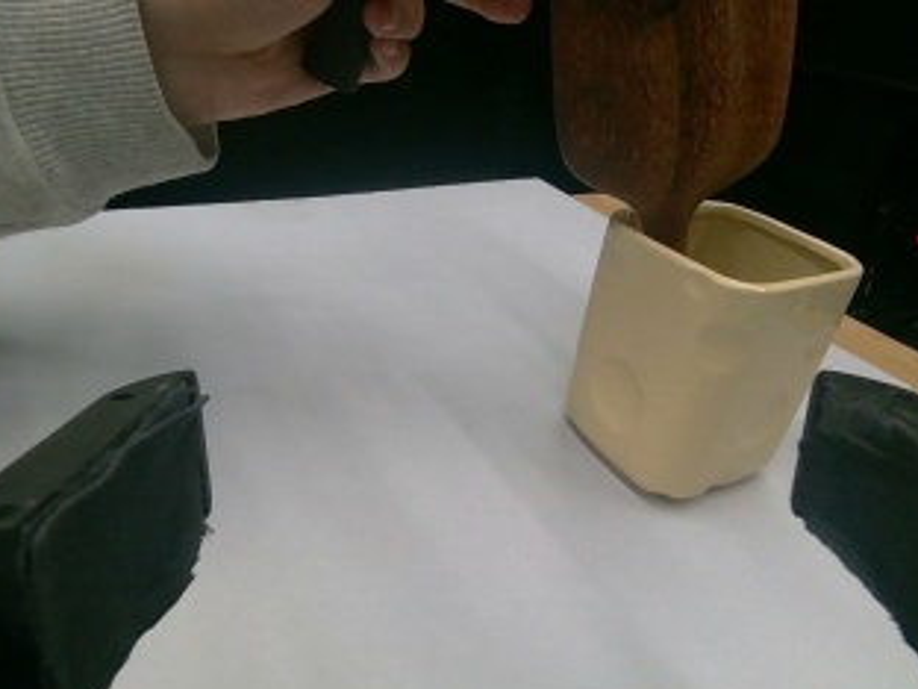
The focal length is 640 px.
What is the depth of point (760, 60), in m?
0.224
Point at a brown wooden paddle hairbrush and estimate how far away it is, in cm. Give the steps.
Pixel: (669, 66)
Edge pixels: (557, 125), (781, 125)
Size in pixels = 781 - 557 = 224 px
Actual size: about 8.4 cm
Distance = focal length * actual size / size in pixels = 640 * 8.4 / 224 = 24.0 cm
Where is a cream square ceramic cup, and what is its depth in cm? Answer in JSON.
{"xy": [710, 328], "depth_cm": 23.2}
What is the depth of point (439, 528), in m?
0.259
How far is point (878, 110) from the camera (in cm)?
131.9
